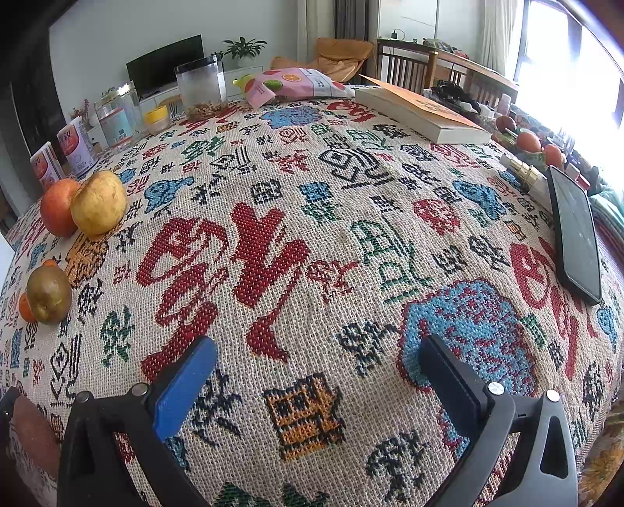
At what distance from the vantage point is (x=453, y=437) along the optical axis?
0.261 ft

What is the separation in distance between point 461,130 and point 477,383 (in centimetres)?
32.7

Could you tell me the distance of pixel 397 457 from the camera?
78 mm

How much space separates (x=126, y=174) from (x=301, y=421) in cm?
35.3

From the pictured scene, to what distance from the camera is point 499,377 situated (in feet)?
0.307

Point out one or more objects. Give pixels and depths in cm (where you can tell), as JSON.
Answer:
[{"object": "black phone", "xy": [576, 230]}, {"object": "red apple", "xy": [59, 208]}, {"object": "book", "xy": [421, 111], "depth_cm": 25.8}, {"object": "snack bag", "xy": [296, 84], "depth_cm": 31.9}]

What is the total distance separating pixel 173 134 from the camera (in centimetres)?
30.3

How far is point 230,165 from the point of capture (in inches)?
8.44

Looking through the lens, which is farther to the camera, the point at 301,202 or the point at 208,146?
the point at 208,146

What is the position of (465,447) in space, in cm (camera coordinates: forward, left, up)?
(7.5, -7.3, -8.7)

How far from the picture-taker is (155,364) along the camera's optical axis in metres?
0.103

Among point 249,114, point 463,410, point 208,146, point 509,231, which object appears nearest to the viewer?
point 463,410

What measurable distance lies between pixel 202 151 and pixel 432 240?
265mm

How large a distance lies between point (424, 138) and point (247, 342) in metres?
0.309

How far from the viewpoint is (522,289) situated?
0.412 ft

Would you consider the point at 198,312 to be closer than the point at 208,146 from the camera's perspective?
Yes

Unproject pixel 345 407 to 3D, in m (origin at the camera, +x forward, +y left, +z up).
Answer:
(0.094, -0.013, -0.062)

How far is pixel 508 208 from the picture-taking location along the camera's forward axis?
181 millimetres
